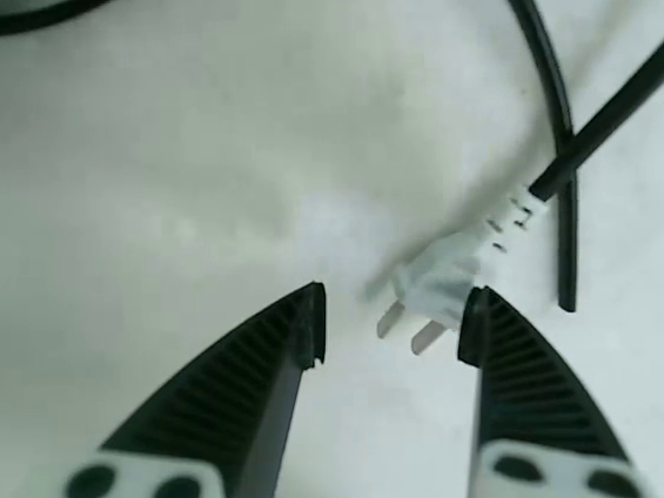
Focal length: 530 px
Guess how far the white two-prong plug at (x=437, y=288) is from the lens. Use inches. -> 5.3 in.
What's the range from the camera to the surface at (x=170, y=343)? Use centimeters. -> 15.9 cm.
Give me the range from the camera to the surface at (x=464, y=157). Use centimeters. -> 12.0 cm.
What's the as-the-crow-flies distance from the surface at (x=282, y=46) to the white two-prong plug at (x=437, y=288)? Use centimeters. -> 6.9 cm.
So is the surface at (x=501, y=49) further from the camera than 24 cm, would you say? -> No.
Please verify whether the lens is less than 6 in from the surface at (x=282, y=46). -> Yes.
